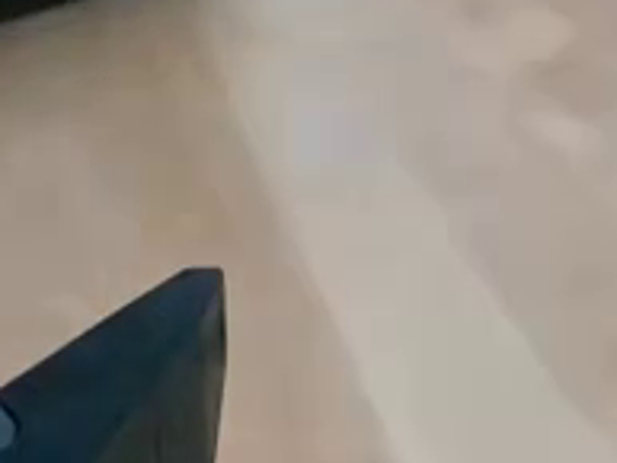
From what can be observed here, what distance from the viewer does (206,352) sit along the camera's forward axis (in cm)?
9.3

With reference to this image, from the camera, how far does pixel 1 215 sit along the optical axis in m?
0.41

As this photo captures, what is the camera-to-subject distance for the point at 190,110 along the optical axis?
0.44 m

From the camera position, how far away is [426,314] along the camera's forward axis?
0.30 m

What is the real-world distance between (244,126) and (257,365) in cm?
13.7

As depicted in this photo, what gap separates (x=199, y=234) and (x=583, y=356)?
14.6 cm

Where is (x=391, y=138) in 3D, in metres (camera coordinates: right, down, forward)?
(0.031, -0.035, 0.381)

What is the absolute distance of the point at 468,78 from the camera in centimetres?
40.2

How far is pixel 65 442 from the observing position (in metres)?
0.07

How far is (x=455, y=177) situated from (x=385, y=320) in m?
0.07

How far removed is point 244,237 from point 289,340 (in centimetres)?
5.7

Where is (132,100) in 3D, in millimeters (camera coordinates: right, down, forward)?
(-78, -59, 459)

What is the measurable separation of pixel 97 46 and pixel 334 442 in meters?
0.30

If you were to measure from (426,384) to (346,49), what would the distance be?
203 mm

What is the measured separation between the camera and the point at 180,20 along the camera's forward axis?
1.691 ft

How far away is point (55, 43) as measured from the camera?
52.9 centimetres

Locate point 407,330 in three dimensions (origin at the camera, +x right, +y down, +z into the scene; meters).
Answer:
(0.029, 0.028, 0.303)

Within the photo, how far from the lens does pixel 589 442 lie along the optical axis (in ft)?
0.84
